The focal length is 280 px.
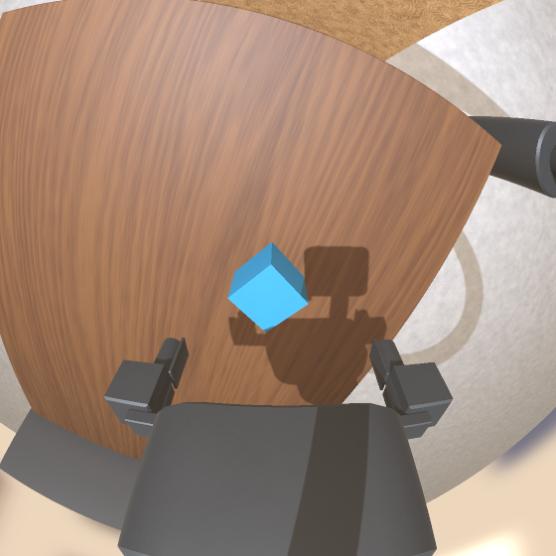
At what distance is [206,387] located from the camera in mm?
354

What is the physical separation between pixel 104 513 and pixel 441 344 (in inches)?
67.50

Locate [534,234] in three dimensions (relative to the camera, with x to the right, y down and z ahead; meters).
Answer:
(1.436, -0.242, 1.092)

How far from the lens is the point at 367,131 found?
206 millimetres

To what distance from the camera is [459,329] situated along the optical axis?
138.6 cm

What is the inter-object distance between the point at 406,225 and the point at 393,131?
9.0cm

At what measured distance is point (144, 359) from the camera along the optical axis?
0.33 meters

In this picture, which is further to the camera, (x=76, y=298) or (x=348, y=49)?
(x=76, y=298)

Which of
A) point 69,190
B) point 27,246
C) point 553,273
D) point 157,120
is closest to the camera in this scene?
point 157,120

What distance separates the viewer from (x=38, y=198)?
8.79 inches

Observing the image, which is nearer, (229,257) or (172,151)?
(172,151)

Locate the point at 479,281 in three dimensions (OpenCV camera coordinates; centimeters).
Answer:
(107.4, 1.9, 123.3)

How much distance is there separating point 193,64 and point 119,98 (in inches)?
2.88

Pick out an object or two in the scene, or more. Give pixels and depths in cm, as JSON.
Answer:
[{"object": "block", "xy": [268, 288], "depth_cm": 22.3}]

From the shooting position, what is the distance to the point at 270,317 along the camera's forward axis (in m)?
0.24

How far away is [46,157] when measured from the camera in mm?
203

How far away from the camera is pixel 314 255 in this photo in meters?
0.26

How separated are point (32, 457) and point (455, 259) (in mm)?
1705
